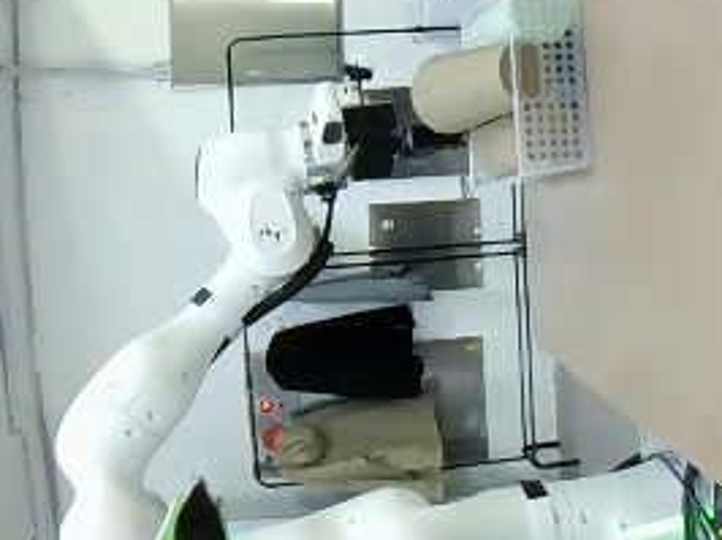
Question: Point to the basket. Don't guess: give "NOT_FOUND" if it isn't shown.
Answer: 544,77

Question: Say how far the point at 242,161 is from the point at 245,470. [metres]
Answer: 3.51 m.

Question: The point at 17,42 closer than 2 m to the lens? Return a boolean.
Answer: False

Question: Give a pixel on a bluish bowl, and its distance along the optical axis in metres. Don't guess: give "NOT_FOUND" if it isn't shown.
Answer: NOT_FOUND

